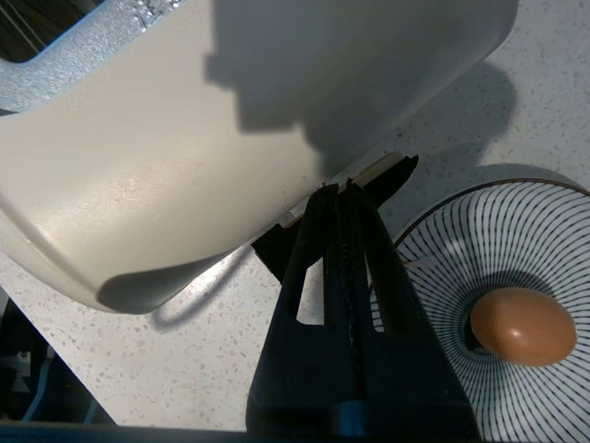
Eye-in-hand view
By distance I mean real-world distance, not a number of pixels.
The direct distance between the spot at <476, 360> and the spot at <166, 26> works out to 25.7 centimetres.
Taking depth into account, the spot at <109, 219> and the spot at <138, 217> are 0.5 centimetres apart.
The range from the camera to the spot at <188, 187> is 7.5 centimetres.
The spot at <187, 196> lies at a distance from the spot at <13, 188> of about 2.9 centimetres.
